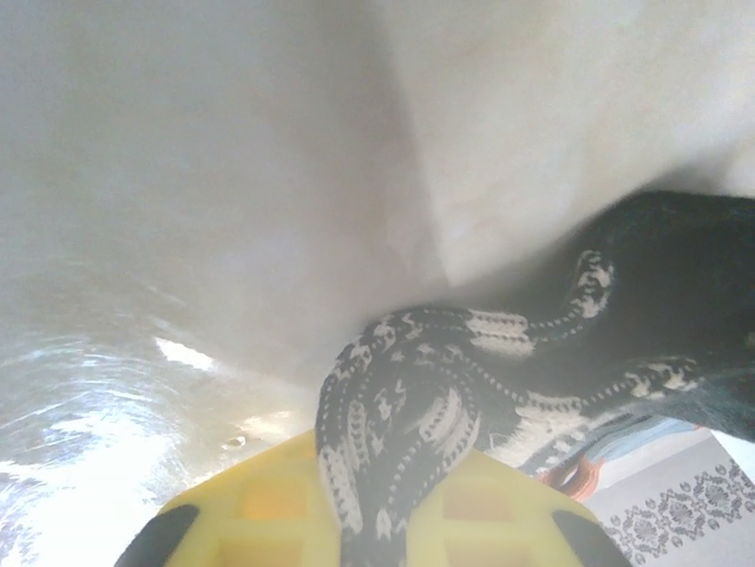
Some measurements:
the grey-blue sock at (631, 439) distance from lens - 26 cm.
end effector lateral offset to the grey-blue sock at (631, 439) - 14 cm to the right.
